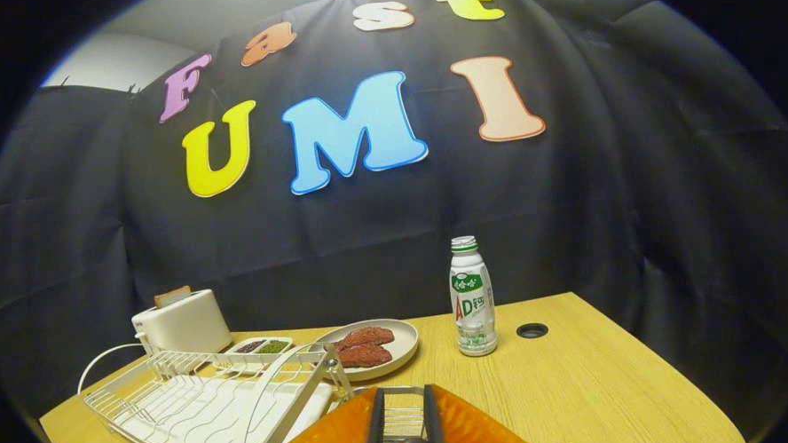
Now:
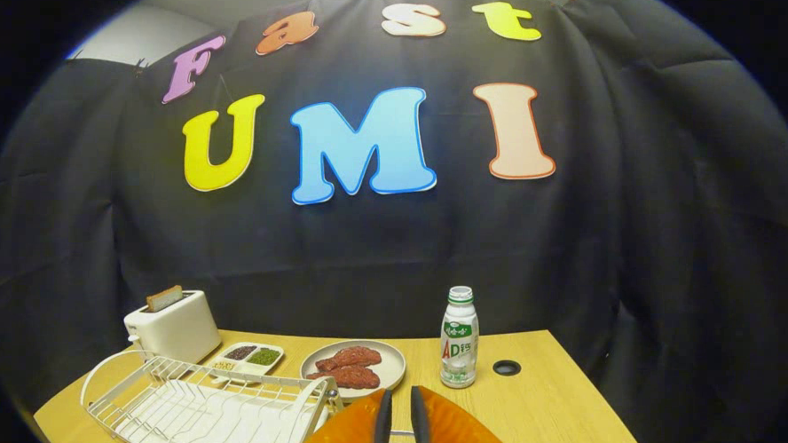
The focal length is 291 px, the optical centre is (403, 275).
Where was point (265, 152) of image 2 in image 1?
[262, 151]
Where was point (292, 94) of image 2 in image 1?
[280, 96]
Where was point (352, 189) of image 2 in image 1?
[348, 171]
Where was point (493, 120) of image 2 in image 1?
[474, 90]
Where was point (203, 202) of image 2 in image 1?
[207, 208]
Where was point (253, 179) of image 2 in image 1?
[252, 178]
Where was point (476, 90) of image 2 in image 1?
[453, 66]
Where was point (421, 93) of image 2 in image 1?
[401, 75]
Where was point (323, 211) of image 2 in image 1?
[322, 198]
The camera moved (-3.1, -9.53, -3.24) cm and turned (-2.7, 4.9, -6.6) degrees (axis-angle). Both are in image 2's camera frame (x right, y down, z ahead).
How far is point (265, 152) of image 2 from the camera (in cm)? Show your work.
Match in image 1: (262, 151)
Lens distortion: too large to triangulate
Estimated depth ≈ 63.8 cm
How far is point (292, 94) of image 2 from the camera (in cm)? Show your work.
Match in image 1: (280, 96)
Lens distortion: too large to triangulate
Estimated depth ≈ 59.4 cm
